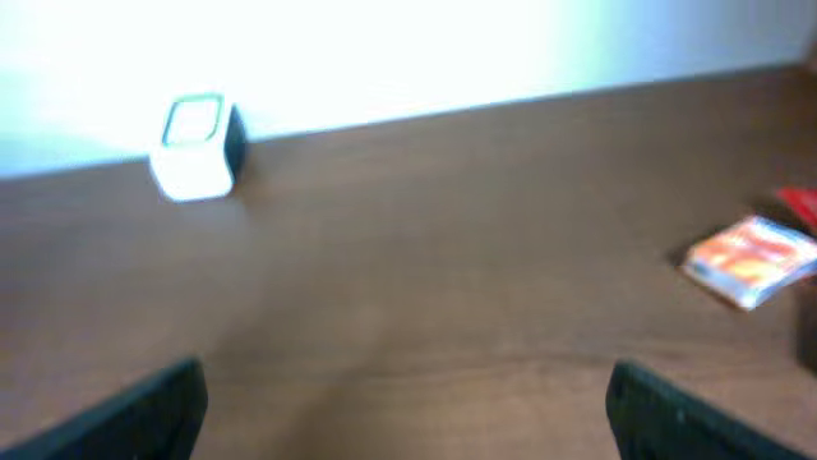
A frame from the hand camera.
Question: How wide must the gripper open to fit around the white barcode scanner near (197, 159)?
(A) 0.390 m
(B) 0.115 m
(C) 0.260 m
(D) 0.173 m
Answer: B

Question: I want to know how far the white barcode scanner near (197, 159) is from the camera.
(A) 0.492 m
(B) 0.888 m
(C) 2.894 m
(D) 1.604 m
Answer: A

